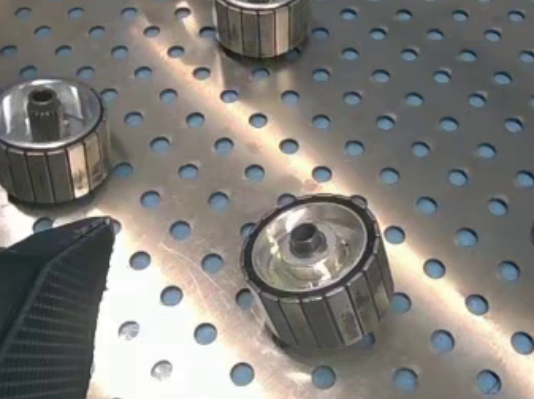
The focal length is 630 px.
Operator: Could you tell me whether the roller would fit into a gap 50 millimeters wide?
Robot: Yes
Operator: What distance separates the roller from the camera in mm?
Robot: Roughly 165 millimeters
